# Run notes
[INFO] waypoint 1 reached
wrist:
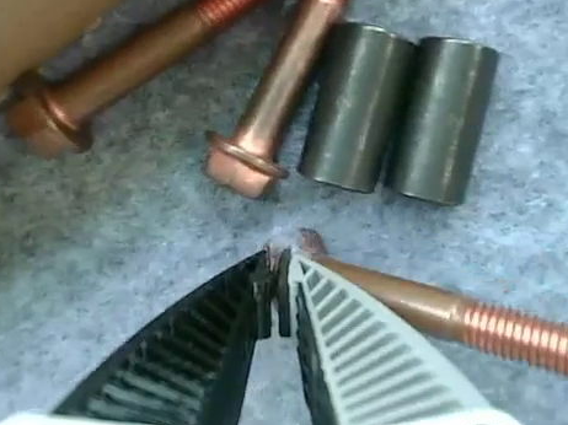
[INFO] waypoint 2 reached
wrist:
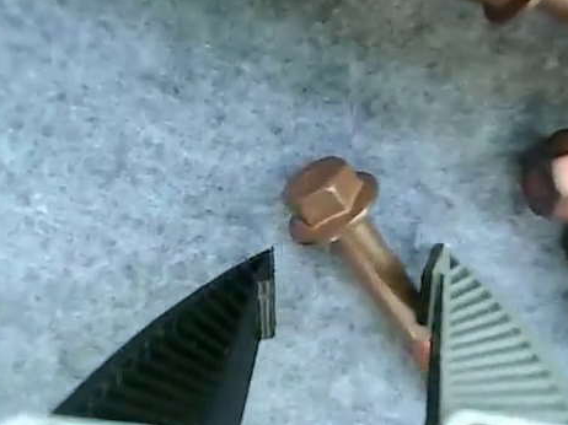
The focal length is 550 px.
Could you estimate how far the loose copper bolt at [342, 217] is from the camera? Its depth is about 10.6 cm.
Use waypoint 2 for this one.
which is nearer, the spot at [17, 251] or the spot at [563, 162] It looks like the spot at [563, 162] is nearer.
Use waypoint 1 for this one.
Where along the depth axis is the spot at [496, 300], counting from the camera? Roughly 13.0 cm.
